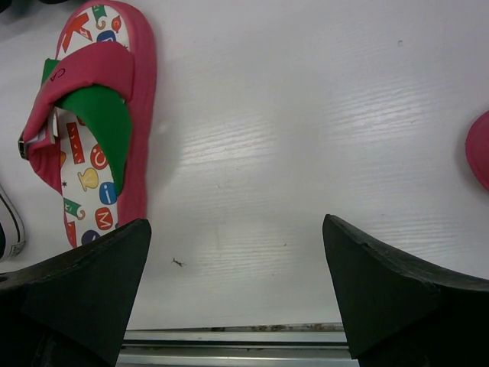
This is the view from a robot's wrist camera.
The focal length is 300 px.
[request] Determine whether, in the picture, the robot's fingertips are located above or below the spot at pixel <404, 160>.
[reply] below
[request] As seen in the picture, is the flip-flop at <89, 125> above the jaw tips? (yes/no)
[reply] yes
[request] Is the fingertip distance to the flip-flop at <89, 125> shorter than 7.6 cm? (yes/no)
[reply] no
